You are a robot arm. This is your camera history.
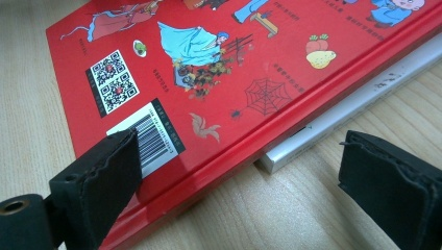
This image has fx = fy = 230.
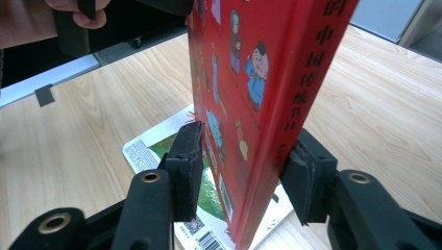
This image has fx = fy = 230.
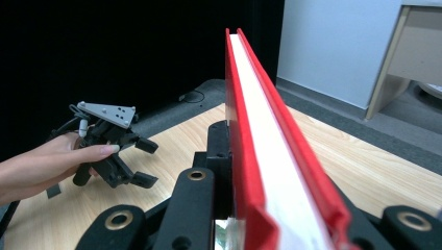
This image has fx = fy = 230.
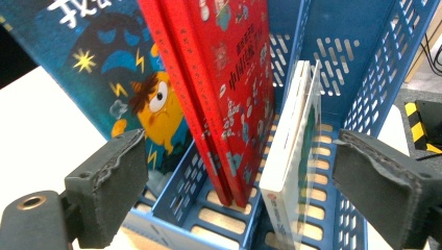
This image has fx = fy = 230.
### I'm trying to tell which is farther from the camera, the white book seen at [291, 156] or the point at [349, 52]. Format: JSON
{"answer": "point at [349, 52]"}

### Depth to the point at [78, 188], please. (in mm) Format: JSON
{"answer_mm": 60}

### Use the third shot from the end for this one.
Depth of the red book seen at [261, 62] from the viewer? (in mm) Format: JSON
{"answer_mm": 59}

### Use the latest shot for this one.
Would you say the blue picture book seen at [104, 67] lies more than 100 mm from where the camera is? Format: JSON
{"answer": true}

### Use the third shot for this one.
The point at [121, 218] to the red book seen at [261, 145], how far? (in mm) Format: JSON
{"answer_mm": 44}

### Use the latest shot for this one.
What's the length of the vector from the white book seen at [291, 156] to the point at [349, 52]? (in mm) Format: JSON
{"answer_mm": 190}

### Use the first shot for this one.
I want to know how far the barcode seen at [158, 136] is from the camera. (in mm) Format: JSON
{"answer_mm": 95}

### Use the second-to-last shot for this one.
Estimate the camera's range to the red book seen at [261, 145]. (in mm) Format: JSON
{"answer_mm": 65}

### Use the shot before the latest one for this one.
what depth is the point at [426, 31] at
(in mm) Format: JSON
{"answer_mm": 1073}

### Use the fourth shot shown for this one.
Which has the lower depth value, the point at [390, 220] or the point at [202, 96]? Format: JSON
{"answer": "point at [390, 220]"}

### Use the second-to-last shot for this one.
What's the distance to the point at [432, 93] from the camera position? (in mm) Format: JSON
{"answer_mm": 1493}

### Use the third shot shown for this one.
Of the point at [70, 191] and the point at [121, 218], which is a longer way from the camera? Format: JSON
{"answer": "point at [70, 191]"}

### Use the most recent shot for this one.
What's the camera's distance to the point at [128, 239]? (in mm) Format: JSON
{"answer_mm": 265}

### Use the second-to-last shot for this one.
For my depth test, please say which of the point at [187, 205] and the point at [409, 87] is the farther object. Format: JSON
{"answer": "point at [409, 87]"}

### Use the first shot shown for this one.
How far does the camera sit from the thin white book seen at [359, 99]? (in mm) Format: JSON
{"answer_mm": 107}

